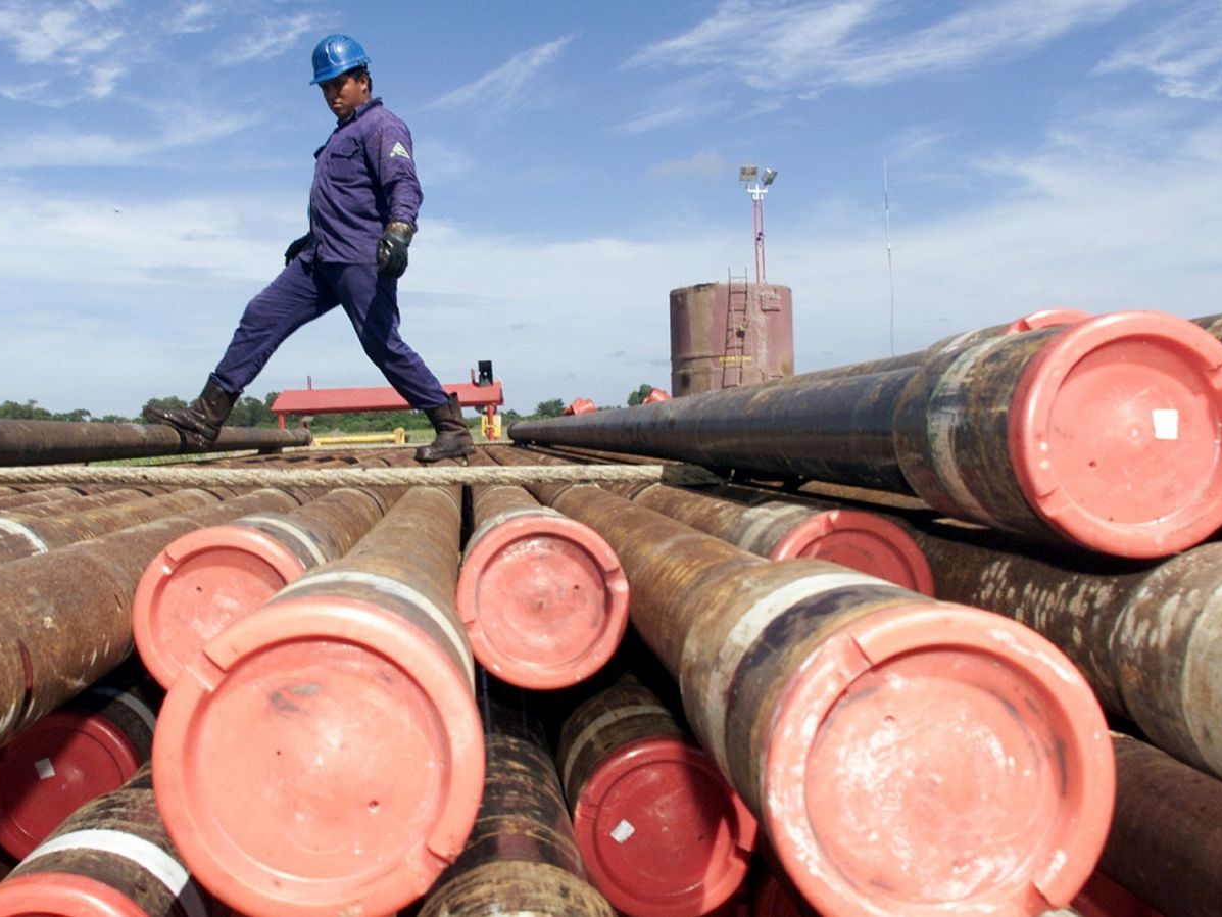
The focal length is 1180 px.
Input: Compute the norm of the vector from the worker at column 342, row 263 to the white rope at column 335, row 478. I need it in m. Roughly is fine. Leave out the unit.
Output: 1.4
Input: camera to the white rope at column 335, row 478 distance pls
I need it in m. Roughly is fine. Leave out the unit.
Output: 3.6
Input: Estimate the distance from the camera to the point at column 967, row 742. I need it in m. Roughly is fine. Leave out the unit.
Output: 1.5
Input: Please compute the straight-line distance between the point at column 393, row 750 and the point at column 967, row 742. I need it in m. Roughly is fine. Leave out the unit.
Output: 0.7
Input: Please estimate how far the point at column 592, row 599 lies from the point at column 1098, row 646. I need it in m. Roughly is fine. Leave out the unit.
Output: 0.9
Input: Where along the depth axis is the worker at column 342, row 263, counting from the camera in m? Roughly is fine. Leave out the unit.
Output: 4.6
Input: Give me the depth of the point at column 393, row 750. I need it in m. Roughly is fine. Leave out the unit.
Output: 1.6
Input: Tell me the distance between the camera and the point at column 1098, row 646. I need it in m. Roughly is fine. Leave out the unit.
Output: 1.9
